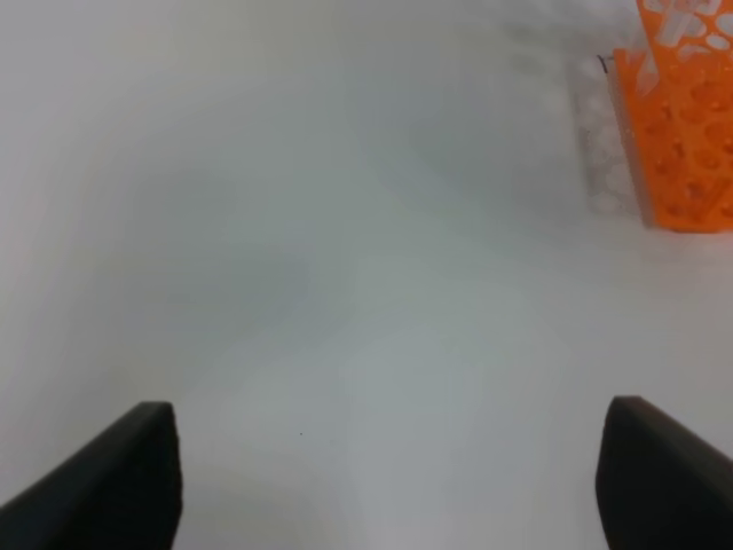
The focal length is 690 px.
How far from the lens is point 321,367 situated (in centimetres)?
36.7

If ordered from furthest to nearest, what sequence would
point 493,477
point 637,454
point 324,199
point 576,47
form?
point 576,47 > point 324,199 > point 493,477 > point 637,454

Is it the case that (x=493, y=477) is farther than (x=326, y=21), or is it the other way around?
(x=326, y=21)

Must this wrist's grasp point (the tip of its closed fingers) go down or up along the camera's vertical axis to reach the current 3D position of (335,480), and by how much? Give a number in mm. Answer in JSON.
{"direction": "down", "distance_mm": 66}

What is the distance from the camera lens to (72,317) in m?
0.376

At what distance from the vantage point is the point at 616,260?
0.423m

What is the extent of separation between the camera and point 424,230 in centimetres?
42.3

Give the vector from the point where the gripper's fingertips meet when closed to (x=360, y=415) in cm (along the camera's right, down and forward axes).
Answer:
(-1.0, 3.9, 22.9)

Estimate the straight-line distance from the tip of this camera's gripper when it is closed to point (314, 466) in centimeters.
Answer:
22.3

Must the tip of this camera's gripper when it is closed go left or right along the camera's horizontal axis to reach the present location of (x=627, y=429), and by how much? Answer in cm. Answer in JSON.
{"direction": "right", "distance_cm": 3.7}

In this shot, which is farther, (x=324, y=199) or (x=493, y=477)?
(x=324, y=199)

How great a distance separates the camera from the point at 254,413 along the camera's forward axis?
351 millimetres

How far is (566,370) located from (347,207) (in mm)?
161

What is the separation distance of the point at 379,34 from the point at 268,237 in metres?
0.209

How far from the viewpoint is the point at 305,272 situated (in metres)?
0.401

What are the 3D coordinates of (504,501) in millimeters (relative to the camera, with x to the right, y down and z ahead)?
(63, 106, 333)

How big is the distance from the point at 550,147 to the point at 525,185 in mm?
41

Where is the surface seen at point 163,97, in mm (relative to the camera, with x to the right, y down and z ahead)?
(-142, -123, 475)

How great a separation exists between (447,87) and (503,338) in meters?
0.203

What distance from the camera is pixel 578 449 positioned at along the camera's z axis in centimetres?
35.3

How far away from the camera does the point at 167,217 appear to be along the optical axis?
417 mm

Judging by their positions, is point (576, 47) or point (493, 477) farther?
point (576, 47)

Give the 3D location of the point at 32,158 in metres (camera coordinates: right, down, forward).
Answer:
(-0.213, -0.075, 0.439)

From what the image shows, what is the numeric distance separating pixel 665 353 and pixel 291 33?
13.55 inches

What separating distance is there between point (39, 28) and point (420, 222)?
1.054ft

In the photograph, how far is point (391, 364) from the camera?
1.216 feet

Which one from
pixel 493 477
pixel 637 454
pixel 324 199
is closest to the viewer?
pixel 637 454
